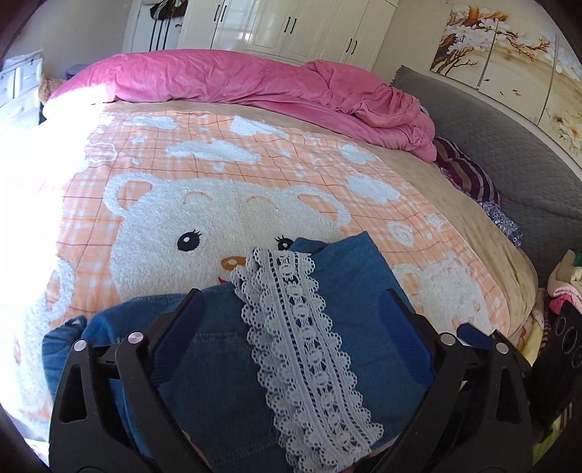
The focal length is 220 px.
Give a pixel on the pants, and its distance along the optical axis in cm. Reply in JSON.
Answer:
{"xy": [357, 291], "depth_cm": 22.4}

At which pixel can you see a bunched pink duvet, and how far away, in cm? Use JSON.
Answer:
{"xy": [255, 87], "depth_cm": 66.3}

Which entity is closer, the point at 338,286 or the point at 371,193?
the point at 338,286

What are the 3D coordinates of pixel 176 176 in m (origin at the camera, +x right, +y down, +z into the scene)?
(-0.175, -0.085, 0.304)

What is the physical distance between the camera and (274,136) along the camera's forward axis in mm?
471

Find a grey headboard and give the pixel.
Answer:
(509, 153)

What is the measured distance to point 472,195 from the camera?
32.87 inches

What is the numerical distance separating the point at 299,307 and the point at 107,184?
0.315 metres

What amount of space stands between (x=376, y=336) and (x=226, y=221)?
8.59 inches

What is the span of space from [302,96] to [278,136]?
37.5cm

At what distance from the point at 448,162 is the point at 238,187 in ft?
3.875

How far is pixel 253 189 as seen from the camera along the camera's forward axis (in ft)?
1.099

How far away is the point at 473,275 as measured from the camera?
342 millimetres

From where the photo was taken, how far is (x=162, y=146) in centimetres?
35.2

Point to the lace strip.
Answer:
(302, 338)

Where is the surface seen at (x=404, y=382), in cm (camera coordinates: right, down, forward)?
(11.5, 15.2, 16.7)

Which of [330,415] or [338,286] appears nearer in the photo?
[330,415]

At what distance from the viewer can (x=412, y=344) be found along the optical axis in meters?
0.075

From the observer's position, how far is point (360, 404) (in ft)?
0.469

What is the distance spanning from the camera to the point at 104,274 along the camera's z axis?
0.534 feet
